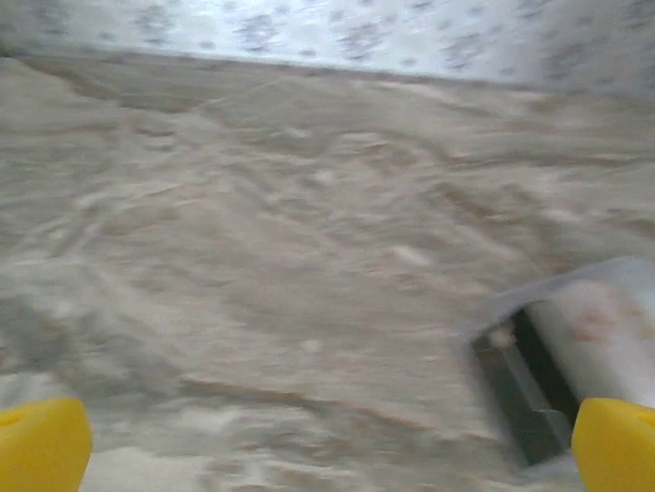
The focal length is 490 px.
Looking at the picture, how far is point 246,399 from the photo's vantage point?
30.9 centimetres

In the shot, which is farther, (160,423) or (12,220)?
(12,220)

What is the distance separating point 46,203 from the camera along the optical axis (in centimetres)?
40.2

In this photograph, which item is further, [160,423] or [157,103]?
[157,103]

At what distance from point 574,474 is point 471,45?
43.5cm

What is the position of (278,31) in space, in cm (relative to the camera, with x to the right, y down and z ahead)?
(-5.4, -23.8, 53.5)

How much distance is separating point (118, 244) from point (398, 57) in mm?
368

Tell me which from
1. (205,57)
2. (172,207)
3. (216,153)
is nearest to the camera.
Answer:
(172,207)

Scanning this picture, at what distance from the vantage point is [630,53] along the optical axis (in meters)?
0.54

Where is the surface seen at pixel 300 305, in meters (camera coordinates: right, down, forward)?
(-0.020, 0.044, 0.356)

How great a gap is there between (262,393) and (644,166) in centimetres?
44.0

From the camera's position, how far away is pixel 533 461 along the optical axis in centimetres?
28.5

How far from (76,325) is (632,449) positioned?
340 mm

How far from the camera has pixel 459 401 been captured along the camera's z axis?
0.32 metres

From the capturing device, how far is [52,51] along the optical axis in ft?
1.80

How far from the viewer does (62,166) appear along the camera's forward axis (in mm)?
432

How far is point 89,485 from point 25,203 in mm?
245

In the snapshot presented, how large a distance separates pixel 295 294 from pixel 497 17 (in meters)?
0.38

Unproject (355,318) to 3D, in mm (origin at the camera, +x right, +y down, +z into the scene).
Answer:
(20, 52, 353)

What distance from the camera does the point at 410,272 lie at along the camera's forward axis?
1.256 ft

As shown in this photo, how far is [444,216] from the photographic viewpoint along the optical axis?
0.42 meters

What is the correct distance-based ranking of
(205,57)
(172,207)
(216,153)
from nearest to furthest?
1. (172,207)
2. (216,153)
3. (205,57)

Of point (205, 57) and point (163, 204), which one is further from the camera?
point (205, 57)
